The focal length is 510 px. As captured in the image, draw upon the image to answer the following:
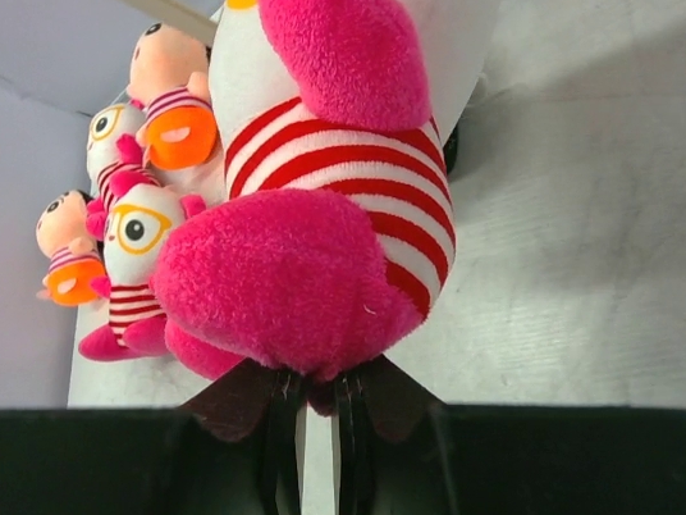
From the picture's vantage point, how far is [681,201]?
0.23m

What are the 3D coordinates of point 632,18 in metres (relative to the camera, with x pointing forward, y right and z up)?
(0.258, 0.147, 0.121)

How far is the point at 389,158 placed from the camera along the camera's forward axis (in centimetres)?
11.6

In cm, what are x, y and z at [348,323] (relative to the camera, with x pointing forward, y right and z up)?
(9.8, 0.1, -1.3)

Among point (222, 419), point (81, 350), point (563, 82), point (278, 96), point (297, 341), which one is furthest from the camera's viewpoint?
point (81, 350)

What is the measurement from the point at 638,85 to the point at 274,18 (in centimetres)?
21.4

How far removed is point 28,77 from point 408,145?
901 millimetres

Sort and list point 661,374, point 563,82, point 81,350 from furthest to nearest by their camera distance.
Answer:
point 81,350 → point 563,82 → point 661,374

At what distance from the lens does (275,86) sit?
0.424 ft

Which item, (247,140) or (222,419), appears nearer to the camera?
(222,419)

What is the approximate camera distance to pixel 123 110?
0.63m

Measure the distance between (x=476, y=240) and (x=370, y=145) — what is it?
0.20 metres

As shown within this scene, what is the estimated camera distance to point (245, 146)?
0.431 ft

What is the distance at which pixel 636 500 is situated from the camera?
3.0 centimetres

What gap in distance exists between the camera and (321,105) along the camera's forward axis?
0.387 feet

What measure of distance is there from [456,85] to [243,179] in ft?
0.23

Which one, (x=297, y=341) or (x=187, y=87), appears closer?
(x=297, y=341)

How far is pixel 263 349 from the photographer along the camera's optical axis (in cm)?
9.7

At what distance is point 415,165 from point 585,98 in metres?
0.20

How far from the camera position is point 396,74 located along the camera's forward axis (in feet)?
0.38

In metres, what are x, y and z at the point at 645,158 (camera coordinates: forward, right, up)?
(0.243, 0.144, 0.047)

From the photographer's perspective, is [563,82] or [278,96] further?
[563,82]

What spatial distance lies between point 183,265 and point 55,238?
0.72 m
